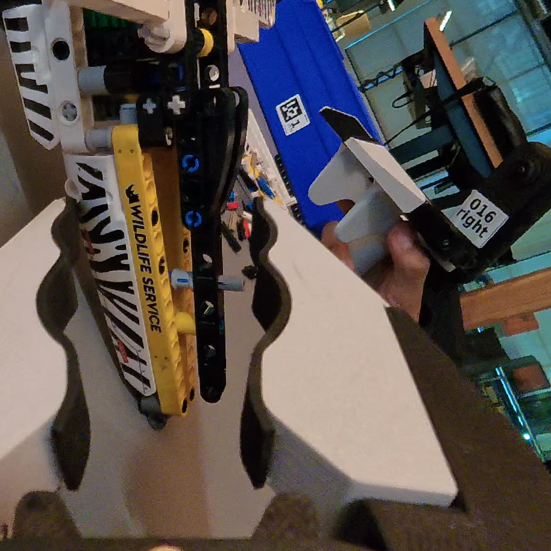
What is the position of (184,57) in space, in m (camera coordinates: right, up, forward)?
(-0.023, 0.054, 0.114)

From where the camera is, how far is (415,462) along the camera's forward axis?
2.86 inches

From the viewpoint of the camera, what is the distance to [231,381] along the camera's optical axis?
254mm

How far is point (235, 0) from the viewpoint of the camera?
15.3 cm

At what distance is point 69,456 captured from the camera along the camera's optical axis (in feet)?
0.224

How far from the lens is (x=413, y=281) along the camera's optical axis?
14.60 inches

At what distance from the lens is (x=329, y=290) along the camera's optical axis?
0.101m

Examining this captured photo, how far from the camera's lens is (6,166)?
0.498ft

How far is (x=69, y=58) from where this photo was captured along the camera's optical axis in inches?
4.18

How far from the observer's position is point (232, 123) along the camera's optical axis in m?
0.126

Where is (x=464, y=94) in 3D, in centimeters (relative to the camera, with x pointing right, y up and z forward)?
(57.6, 59.2, 169.3)

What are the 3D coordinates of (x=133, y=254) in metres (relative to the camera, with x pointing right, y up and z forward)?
(-0.041, 0.006, 0.132)
